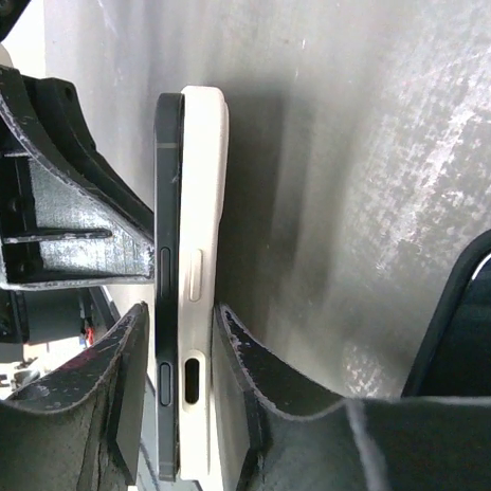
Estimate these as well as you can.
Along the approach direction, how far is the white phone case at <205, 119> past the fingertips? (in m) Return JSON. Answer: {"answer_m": 0.029}
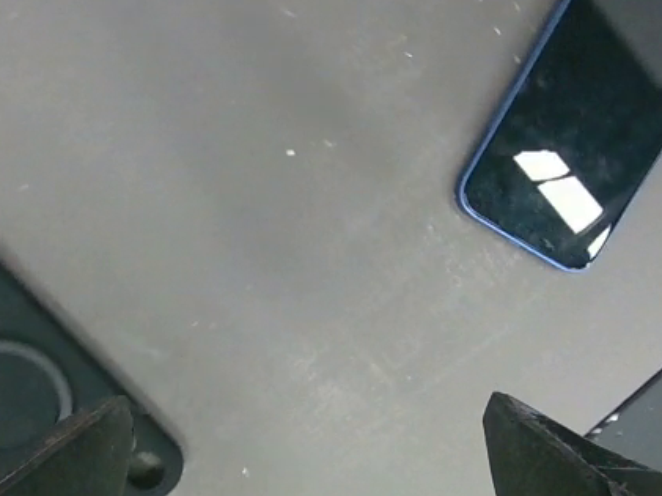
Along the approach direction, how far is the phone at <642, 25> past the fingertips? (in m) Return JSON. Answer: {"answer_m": 0.182}
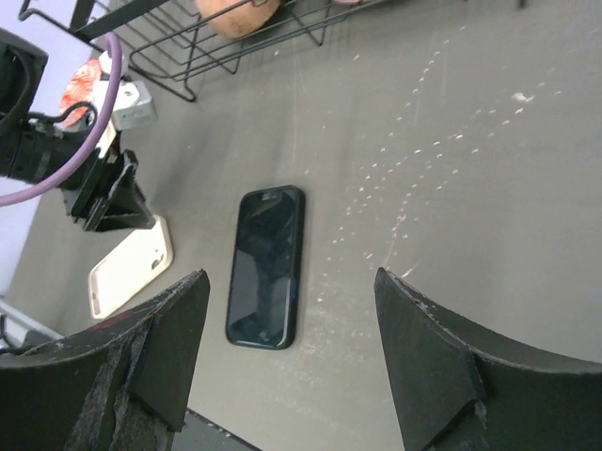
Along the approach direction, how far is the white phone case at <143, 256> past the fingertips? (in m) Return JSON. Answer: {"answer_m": 0.193}
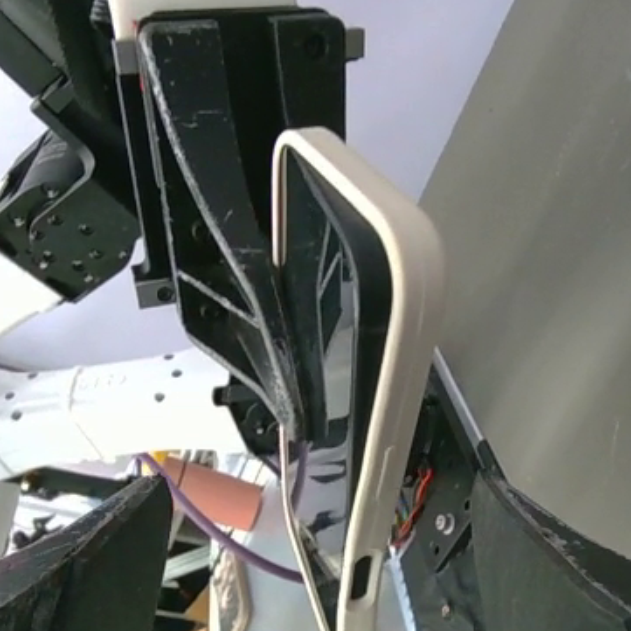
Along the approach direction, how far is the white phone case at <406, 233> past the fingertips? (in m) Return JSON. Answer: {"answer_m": 0.022}
